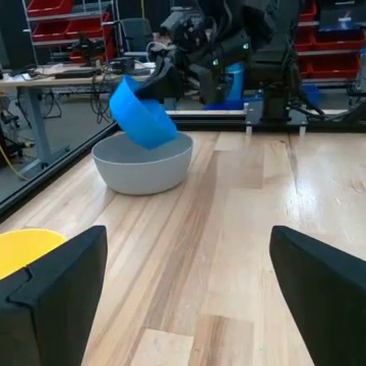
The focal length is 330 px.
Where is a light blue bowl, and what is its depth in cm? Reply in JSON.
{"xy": [141, 110], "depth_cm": 45.1}
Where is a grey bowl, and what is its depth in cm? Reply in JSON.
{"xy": [137, 167], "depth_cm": 45.7}
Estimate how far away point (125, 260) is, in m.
0.358
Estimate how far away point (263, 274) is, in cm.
32.4
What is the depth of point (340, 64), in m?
3.568
